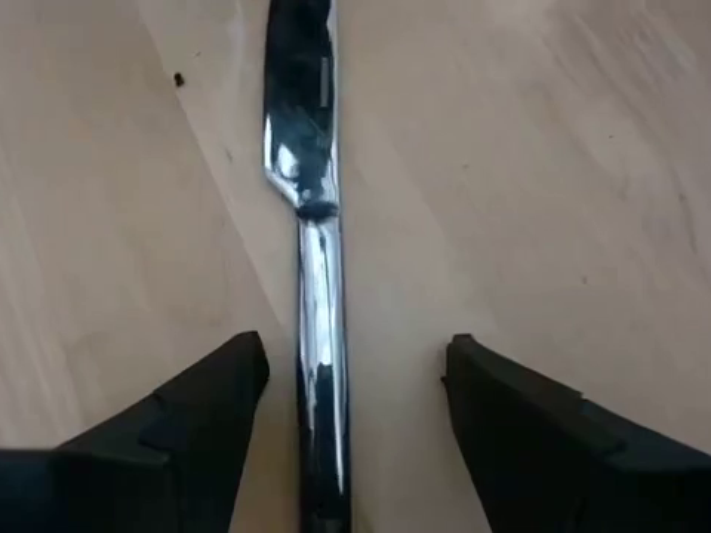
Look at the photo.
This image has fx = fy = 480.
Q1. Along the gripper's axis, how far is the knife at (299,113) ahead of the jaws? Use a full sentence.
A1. The remaining forward travel before the fingers are even with the knife at (299,113) is 2.7 centimetres.

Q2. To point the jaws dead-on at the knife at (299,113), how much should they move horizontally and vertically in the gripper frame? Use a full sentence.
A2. Aligning the claw with the knife at (299,113) in the gripper frame takes 1.3 centimetres to the left and 5.0 centimetres up.

